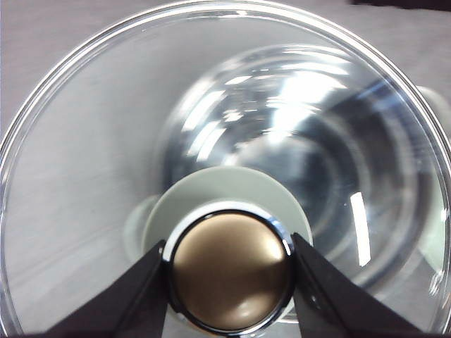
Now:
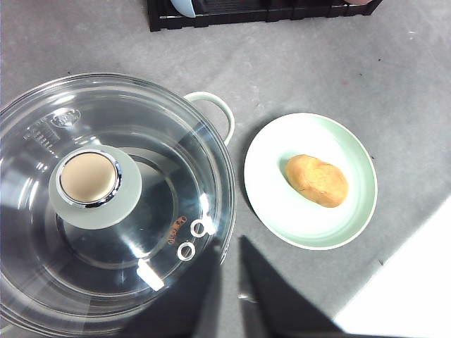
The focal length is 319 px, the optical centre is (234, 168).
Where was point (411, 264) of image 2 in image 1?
out of view
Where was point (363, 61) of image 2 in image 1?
out of view
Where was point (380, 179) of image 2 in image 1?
out of view
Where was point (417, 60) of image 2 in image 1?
out of view
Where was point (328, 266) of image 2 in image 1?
out of view
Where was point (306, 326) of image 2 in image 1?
on the gripper
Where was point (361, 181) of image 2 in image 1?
out of view
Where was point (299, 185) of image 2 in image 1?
out of view
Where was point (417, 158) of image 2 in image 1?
out of view
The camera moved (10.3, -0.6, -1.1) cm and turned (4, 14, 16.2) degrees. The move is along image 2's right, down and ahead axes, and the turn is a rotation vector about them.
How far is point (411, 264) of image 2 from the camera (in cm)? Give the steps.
Match in image 1: out of view, so can't triangulate
Estimated depth ≈ 48.0 cm
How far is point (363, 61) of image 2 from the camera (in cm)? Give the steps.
Match in image 1: out of view, so can't triangulate
Estimated depth ≈ 57.3 cm
